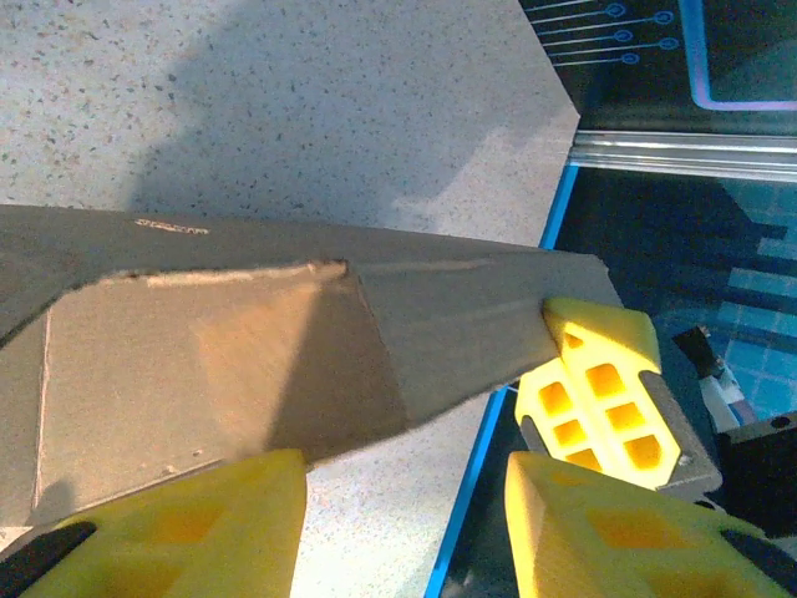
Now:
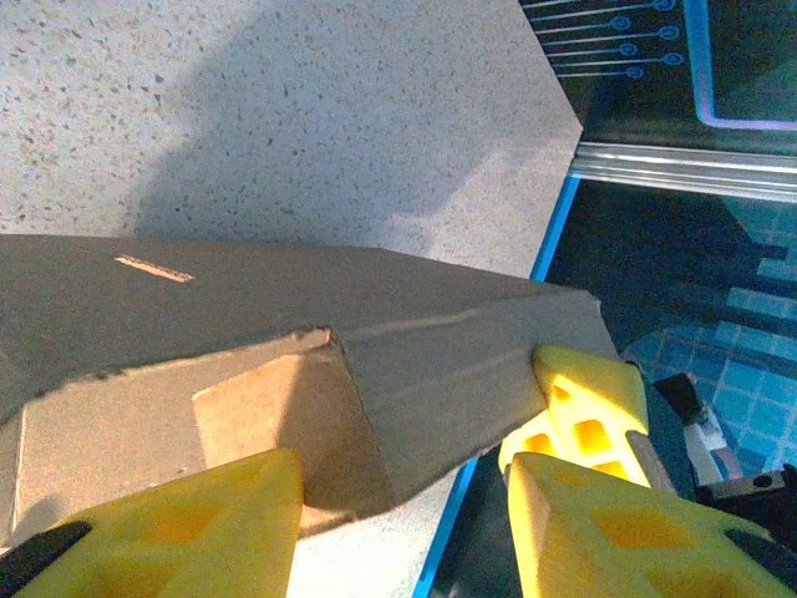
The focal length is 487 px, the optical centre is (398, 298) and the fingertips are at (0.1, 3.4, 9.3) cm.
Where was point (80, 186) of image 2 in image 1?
[100, 184]
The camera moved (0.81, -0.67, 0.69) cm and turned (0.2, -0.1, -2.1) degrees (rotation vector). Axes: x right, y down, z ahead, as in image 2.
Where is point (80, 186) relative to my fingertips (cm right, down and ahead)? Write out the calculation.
In image 1: (100, 184)
Lens distortion: small
Corrected for the turn = (100, 184) rotated by (-0.2, 0.1, 2.1) degrees = (106, 175)
Shift in x = 106 − 80 = 26 px
Pixels from centre = 106 − 398 = -292 px
Depth = (focal length × move right − pixels from centre × move ahead) / shift = (487 × 0.81 − (-292) × 0.69) / 26 = (394.47 − (-201.48)) / 26 = 595.95 / 26 = 22.9 cm
Right of the camera ≈ -15.2 cm
Down from the camera ≈ -5.3 cm
From the fingertips = (right, down, depth) − fingertips = (-15.2, -5.3, 22.9) − (0.1, 3.4, 9.3) = (-15.3, -8.7, 13.6) cm
Would the fingertips close on that exact spot? no
